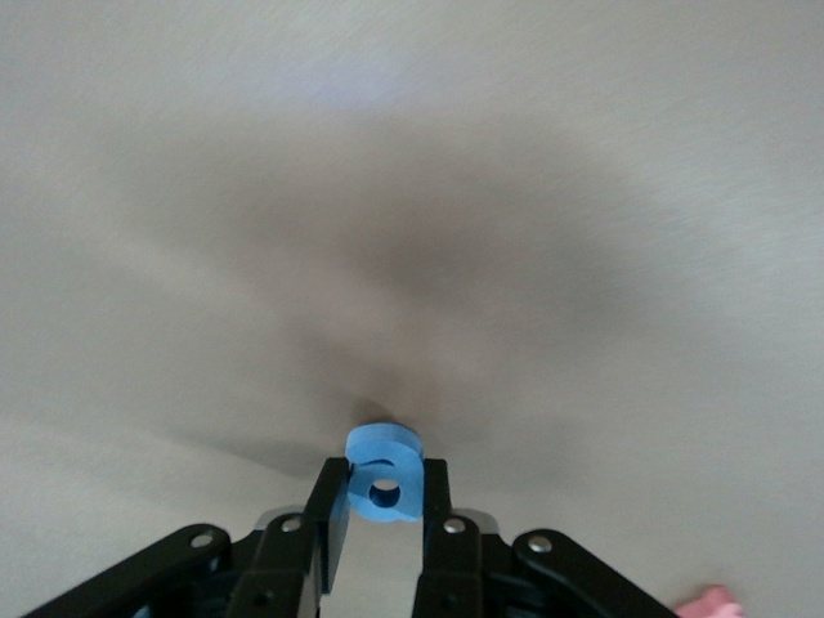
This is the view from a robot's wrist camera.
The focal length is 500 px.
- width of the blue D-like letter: 2.2 cm.
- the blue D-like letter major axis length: 3.1 cm.
